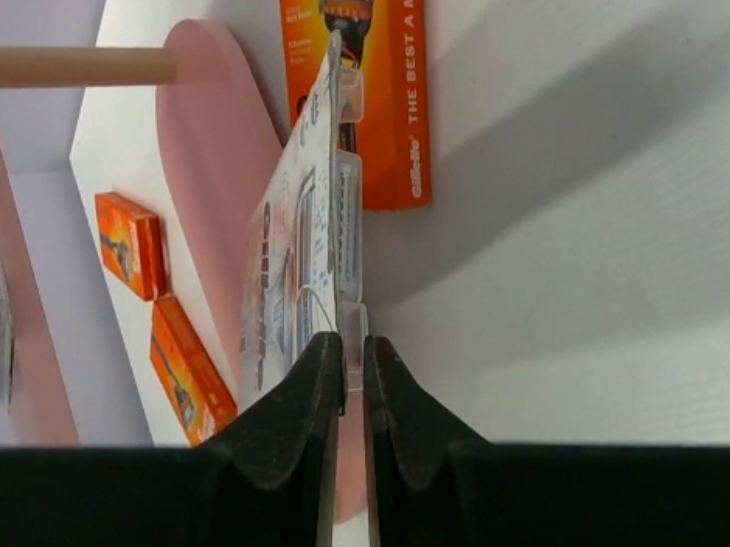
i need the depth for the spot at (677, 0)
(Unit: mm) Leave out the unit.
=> 200
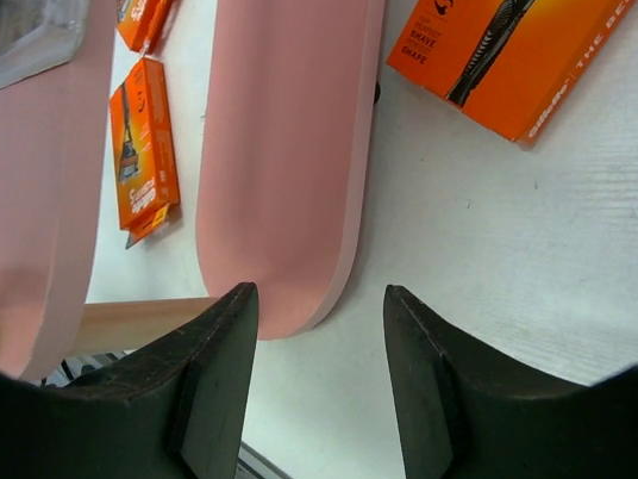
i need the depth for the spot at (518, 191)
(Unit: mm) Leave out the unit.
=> 243
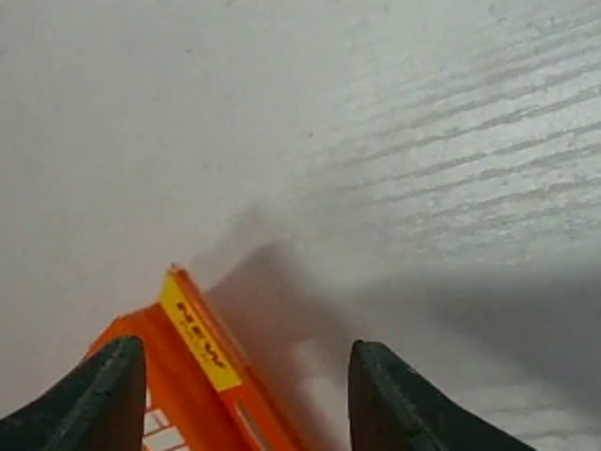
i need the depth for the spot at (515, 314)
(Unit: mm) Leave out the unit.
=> 151
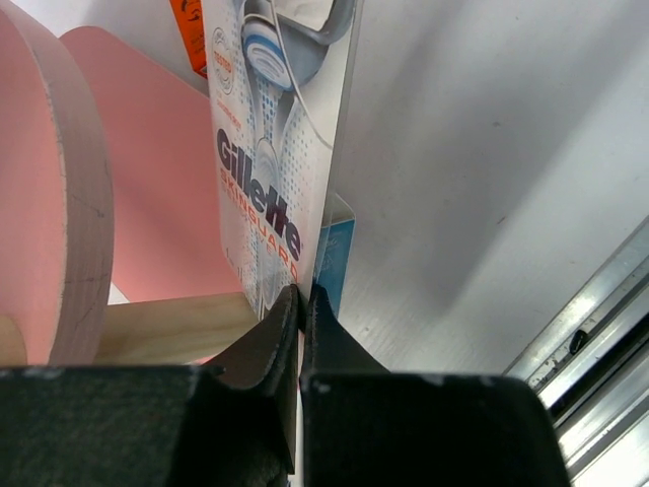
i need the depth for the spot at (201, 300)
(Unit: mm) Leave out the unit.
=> 188
